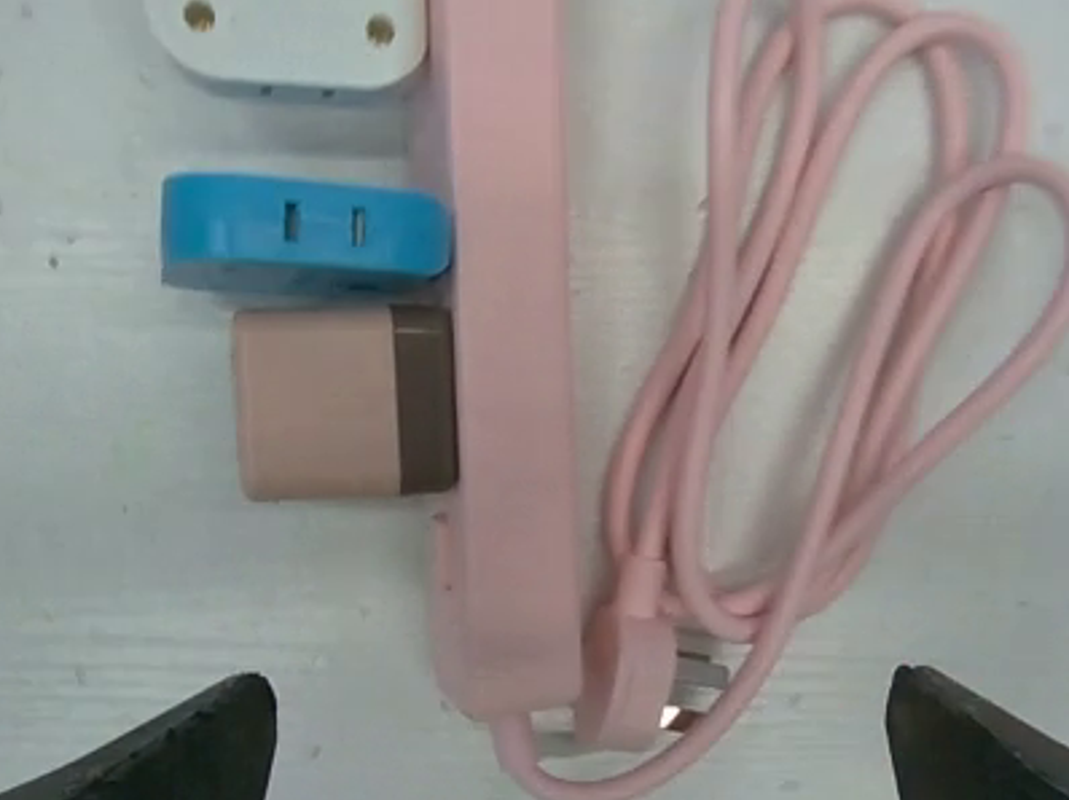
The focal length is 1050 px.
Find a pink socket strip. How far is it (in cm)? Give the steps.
Location: (506, 565)
Edge pixels: (450, 290), (568, 287)
Span in the image = √((568 - 450)² + (290 - 287)²) = 118 px
Real span ≈ 2.6 cm
Distance = focal length × real span / span in the image = 1050 × 2.6 / 118 = 23.1 cm
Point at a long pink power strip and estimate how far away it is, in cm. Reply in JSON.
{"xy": [511, 653], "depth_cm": 23.2}
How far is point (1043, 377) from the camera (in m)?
0.289
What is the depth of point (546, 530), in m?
0.231
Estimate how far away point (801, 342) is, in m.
0.278
